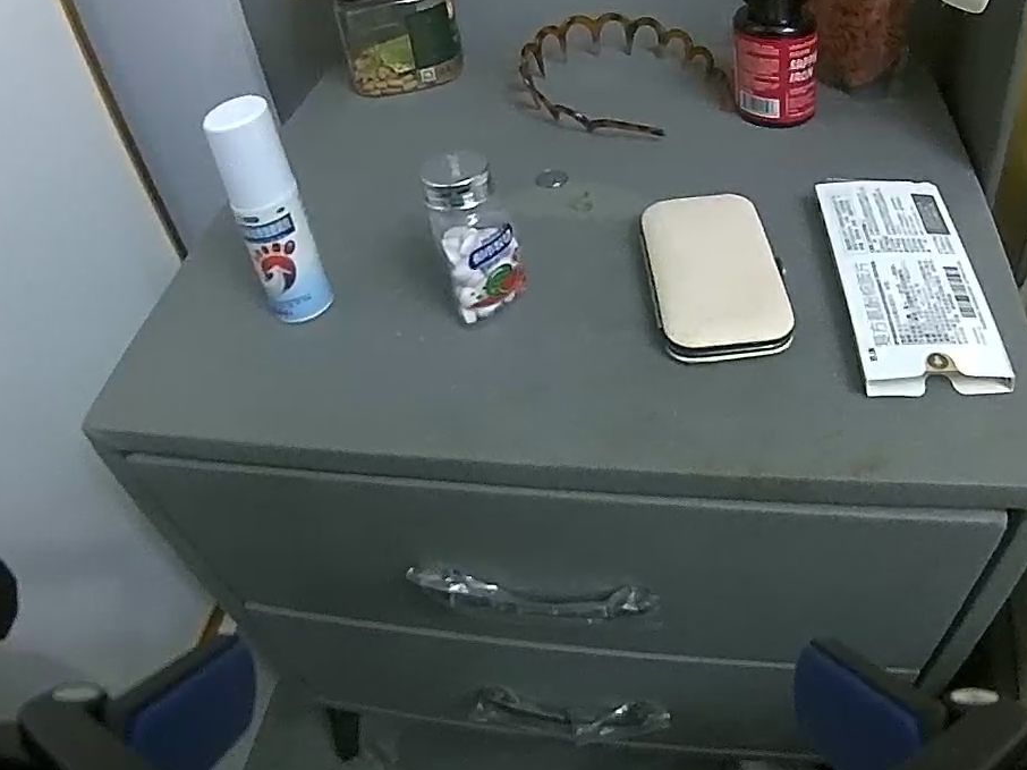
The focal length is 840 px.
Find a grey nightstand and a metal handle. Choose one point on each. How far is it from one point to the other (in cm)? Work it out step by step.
Grey nightstand: pixel (540, 448), depth ≈ 37.4 cm
Metal handle: pixel (458, 586), depth ≈ 45.1 cm
Offset across the image ≈ 8.5 cm
Depth offset = 45.1 − 37.4 = 7.7 cm
Distance = √(offset across the image² + depth offset²) = √(8.5² + 7.7²) = 11.5 cm
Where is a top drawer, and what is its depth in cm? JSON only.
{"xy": [747, 582], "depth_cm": 41.1}
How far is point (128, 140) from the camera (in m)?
0.597
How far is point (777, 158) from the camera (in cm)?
48.5
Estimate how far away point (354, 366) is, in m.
0.422
